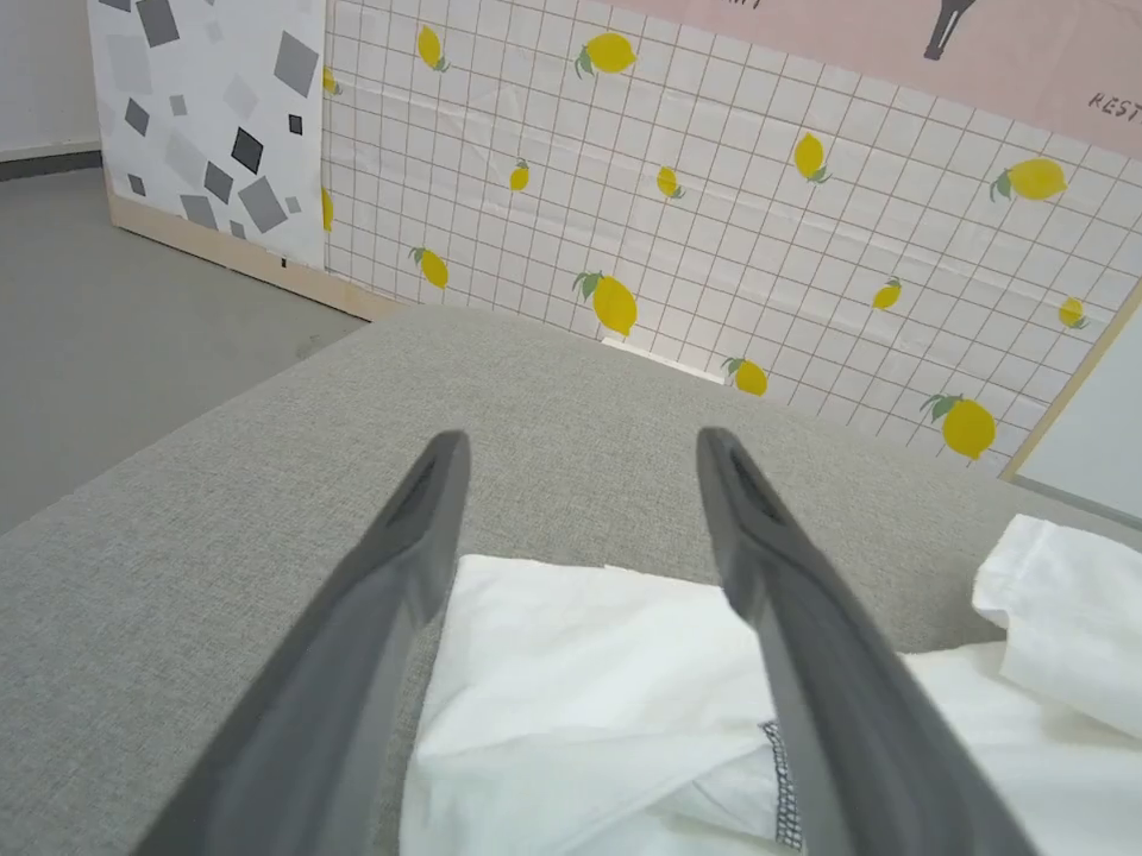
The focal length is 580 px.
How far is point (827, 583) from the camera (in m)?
0.072
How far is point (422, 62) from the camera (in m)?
0.885
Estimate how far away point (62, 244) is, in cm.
116.5
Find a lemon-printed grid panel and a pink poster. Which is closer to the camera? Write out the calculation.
Lemon-printed grid panel: at (713, 203), depth ≈ 85.7 cm
Pink poster: at (997, 61), depth ≈ 68.6 cm
Comparison: 68.6 < 85.7
Closer to the camera: pink poster
